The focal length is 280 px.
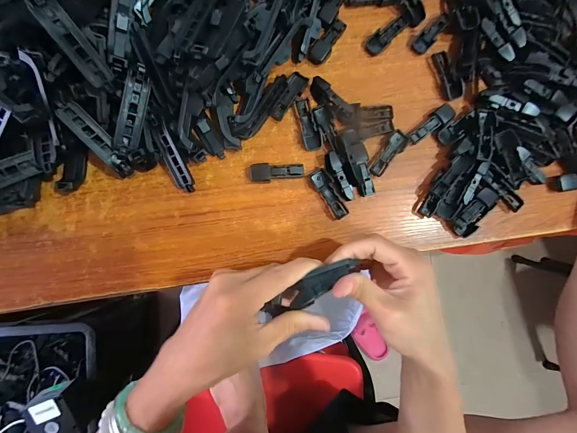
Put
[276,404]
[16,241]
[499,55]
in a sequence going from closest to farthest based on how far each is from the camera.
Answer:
[16,241], [499,55], [276,404]

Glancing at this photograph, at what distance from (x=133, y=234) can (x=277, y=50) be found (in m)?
0.214

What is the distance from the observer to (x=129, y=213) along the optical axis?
263mm

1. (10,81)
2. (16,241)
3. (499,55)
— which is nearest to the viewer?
(10,81)

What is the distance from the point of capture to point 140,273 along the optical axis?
0.848 ft

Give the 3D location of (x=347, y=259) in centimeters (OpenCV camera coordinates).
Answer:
(4.6, 3.3, 22.0)

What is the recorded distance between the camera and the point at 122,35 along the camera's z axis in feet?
0.782

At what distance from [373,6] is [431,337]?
12.60 inches

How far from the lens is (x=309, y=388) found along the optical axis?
453mm

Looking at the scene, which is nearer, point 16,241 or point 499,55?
point 16,241

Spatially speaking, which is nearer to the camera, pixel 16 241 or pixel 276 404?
pixel 16 241

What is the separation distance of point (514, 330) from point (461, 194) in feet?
2.950

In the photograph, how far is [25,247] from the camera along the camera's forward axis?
25.1 centimetres

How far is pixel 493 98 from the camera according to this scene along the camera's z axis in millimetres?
276

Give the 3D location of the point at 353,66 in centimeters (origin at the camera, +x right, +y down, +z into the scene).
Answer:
(6.6, -15.3, 29.1)

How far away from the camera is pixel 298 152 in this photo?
0.920 ft

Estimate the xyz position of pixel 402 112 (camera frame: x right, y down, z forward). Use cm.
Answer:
(11.7, -10.6, 29.1)

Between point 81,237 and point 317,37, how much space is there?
0.968 feet

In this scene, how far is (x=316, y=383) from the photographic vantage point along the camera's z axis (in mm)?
454

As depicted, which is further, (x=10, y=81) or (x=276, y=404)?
(x=276, y=404)

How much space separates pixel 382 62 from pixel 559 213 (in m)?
0.239

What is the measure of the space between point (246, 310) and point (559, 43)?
0.401m

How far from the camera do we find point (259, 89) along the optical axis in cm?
26.9
